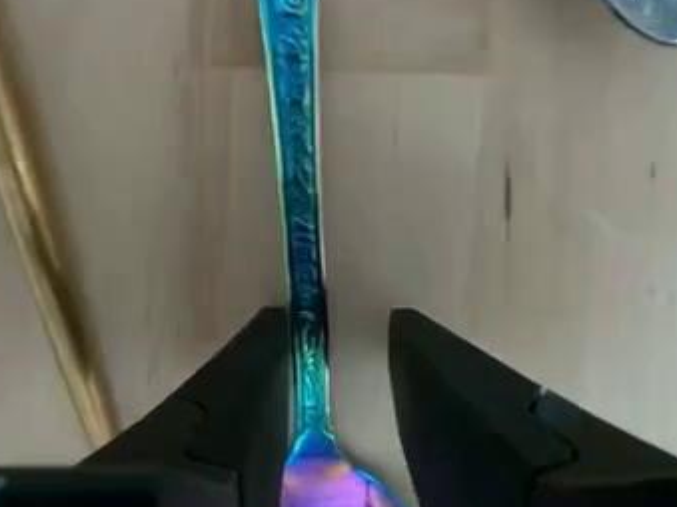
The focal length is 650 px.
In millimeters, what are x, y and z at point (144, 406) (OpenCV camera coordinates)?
(-32, 25, 107)

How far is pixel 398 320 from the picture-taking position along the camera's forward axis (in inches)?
4.10

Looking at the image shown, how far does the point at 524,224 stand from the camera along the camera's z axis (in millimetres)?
103

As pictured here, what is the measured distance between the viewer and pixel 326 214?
3.93 inches

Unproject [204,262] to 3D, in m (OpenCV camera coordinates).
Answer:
(-0.021, 0.001, 0.100)

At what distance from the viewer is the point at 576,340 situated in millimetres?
110

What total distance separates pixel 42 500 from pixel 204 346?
2.76 inches

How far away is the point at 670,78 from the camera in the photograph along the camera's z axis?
9.8 centimetres

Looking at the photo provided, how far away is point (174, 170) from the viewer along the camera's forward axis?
9.6cm

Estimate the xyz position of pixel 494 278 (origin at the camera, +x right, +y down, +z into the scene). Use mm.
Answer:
(24, 4, 105)

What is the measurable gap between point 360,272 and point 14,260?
5.4cm

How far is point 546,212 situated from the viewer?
10.3cm

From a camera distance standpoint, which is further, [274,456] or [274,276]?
[274,276]

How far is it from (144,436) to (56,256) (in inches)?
1.79

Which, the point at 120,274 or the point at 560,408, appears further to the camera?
the point at 120,274

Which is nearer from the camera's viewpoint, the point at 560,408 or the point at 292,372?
the point at 560,408

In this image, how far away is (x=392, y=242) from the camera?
4.02 inches

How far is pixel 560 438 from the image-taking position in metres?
0.067

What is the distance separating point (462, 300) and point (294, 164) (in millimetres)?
35

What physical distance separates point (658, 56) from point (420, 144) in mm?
37

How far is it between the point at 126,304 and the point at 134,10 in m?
0.044
